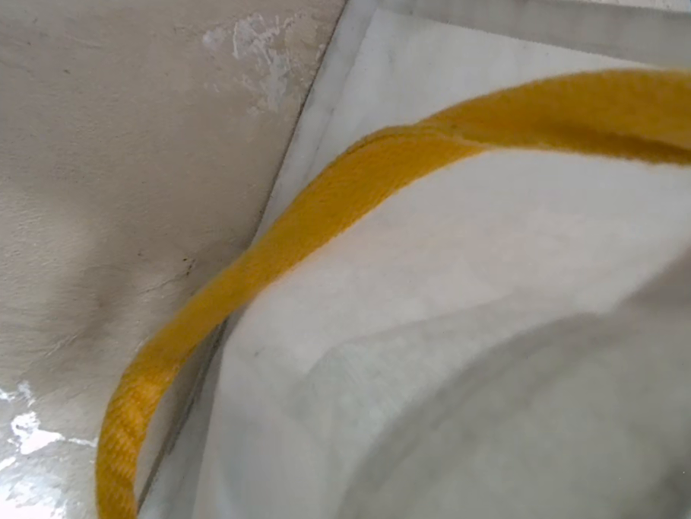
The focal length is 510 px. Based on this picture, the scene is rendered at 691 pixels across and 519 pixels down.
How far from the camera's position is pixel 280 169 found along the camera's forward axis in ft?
0.743

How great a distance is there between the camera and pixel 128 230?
0.190 m

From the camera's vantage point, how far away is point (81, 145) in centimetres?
17.6

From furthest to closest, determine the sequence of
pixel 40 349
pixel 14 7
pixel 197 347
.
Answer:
pixel 197 347 > pixel 40 349 > pixel 14 7

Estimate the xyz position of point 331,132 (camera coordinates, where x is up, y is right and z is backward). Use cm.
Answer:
(5.4, -0.6, -22.7)

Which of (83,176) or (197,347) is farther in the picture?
(197,347)

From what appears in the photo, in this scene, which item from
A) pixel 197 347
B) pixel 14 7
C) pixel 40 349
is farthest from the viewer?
pixel 197 347

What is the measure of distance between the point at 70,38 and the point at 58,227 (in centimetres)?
5.9

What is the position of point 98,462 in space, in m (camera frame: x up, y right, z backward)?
(-0.068, -0.089, -0.186)

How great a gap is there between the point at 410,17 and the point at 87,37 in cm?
12.6

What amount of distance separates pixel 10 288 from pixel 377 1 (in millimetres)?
182

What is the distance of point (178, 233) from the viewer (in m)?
0.202

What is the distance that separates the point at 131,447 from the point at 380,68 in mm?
172

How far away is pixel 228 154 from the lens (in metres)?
0.210

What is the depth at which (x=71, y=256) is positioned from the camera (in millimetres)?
180

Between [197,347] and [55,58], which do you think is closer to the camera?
[55,58]

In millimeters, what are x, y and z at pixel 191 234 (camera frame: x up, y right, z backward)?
(10, -62, -206)

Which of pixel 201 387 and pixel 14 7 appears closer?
pixel 14 7

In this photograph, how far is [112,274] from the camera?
18.9 centimetres

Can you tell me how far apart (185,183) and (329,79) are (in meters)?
0.079

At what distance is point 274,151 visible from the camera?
8.82 inches

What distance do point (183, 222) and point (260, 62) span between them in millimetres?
71

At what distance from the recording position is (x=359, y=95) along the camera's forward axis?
0.224m
